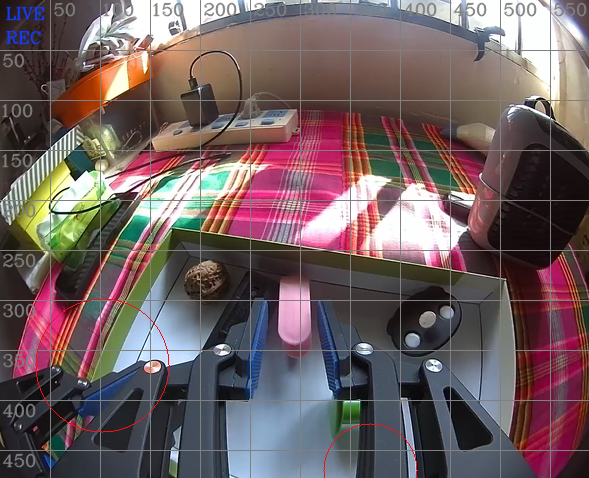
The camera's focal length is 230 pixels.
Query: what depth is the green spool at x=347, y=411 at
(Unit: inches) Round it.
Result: Approx. 3 in.
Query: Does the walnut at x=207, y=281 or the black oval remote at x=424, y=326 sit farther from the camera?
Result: The walnut.
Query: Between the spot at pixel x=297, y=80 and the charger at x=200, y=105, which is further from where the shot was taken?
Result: The spot at pixel x=297, y=80.
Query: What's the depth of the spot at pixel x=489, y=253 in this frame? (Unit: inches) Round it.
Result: Approx. 6 in.
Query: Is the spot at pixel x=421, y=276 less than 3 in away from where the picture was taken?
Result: No.
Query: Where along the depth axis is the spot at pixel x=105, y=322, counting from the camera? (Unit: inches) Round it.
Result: Approx. 6 in.
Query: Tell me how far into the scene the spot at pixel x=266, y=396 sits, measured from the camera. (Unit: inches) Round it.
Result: Approx. 4 in.
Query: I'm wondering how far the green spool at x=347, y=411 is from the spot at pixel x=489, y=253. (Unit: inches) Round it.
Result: Approx. 7 in.
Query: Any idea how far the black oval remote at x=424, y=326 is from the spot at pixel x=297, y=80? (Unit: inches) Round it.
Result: Approx. 17 in.
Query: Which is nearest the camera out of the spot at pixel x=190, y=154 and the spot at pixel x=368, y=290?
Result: The spot at pixel x=368, y=290.
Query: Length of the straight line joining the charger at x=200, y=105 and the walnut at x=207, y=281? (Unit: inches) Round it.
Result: Approx. 12 in.
